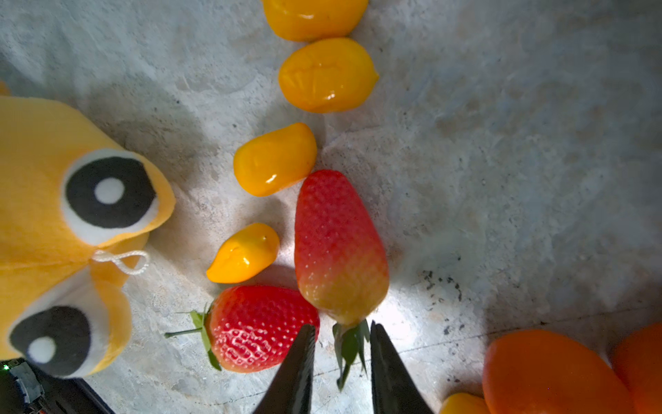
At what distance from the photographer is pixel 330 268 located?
0.086 m

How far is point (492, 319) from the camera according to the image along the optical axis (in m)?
0.103

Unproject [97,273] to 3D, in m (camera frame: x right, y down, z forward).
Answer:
(-0.113, 0.030, 0.108)

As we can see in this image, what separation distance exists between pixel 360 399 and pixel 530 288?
104mm

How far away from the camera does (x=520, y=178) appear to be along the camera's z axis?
3.52 inches

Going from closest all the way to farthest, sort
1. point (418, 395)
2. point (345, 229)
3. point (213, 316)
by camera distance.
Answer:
point (418, 395) < point (345, 229) < point (213, 316)

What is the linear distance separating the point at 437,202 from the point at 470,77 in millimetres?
46

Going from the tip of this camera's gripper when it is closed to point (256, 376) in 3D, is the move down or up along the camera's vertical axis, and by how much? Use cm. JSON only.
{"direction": "down", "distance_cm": 5.5}

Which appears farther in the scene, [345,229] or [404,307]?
[404,307]

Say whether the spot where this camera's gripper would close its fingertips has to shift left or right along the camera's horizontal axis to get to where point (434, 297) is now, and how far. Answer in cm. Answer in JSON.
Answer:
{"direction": "right", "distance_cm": 4.5}

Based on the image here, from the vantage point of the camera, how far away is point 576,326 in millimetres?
95

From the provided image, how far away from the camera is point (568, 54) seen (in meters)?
0.078

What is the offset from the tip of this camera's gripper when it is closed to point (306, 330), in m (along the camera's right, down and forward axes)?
(-0.012, -0.004, -0.002)

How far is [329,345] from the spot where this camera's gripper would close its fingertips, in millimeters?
43

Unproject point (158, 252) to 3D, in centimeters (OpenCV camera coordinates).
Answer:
(-11.9, 3.0, 15.2)

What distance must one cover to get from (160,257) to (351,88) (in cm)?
15.8

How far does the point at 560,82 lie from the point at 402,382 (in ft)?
0.350

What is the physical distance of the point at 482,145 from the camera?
91 mm

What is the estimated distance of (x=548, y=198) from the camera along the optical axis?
0.290 feet

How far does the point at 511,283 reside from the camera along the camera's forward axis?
9.8 cm

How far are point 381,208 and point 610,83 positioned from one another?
0.283ft

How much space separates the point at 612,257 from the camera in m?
0.087

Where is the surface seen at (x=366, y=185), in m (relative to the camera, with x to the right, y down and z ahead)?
(0.012, -0.008, 0.106)

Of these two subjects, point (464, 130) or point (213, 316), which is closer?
point (464, 130)

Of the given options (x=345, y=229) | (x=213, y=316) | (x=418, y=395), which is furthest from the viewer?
(x=213, y=316)

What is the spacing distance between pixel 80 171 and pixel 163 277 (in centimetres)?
8.7

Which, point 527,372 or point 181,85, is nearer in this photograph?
point 527,372
